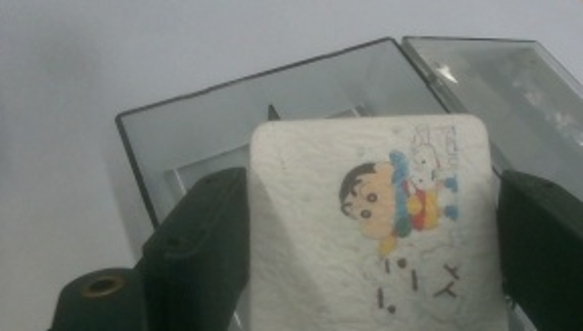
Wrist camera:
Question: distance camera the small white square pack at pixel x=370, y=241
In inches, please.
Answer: 3.4 in.

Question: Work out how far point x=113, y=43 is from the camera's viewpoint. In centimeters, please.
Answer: 24.9 cm.

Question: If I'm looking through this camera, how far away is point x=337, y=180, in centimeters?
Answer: 9.0 cm.

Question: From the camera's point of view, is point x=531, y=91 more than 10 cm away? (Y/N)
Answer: Y.

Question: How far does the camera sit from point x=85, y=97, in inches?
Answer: 9.0 in.

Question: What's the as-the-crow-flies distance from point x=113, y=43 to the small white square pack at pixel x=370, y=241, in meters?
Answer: 0.213 m.

